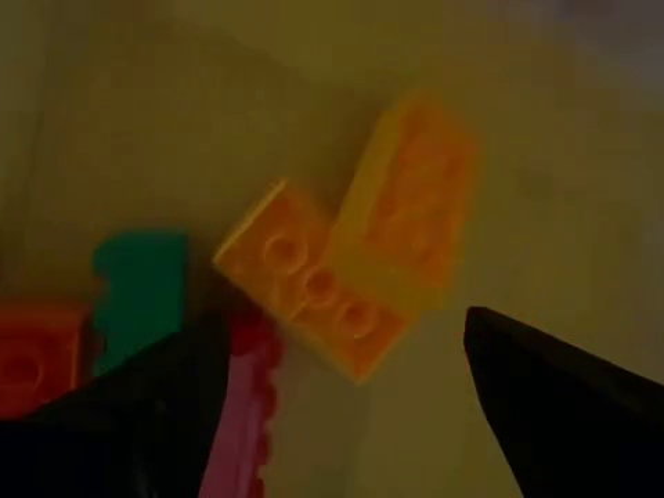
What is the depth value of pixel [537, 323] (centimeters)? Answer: Around 19.6 centimeters.
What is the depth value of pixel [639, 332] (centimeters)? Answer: Around 21.6 centimeters.
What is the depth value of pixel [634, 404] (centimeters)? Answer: Around 6.4 centimeters.
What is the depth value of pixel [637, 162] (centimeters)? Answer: Around 20.4 centimeters.
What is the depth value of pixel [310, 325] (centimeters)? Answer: Around 13.2 centimeters.
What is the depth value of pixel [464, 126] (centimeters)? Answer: Around 17.7 centimeters.
